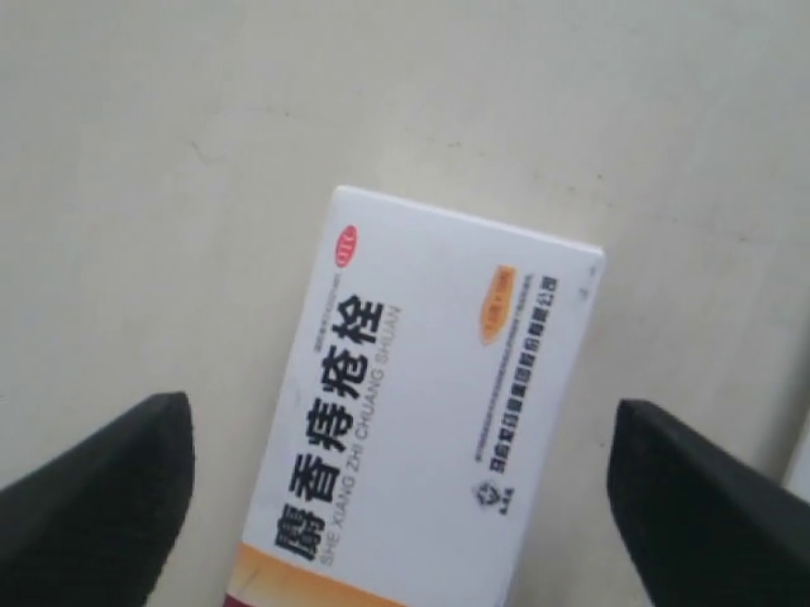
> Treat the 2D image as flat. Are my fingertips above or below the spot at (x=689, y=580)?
Above
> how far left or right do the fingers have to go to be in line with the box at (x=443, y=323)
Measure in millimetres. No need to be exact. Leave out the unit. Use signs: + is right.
7
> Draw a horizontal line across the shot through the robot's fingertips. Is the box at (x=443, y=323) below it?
No
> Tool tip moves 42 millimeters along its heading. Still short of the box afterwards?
No
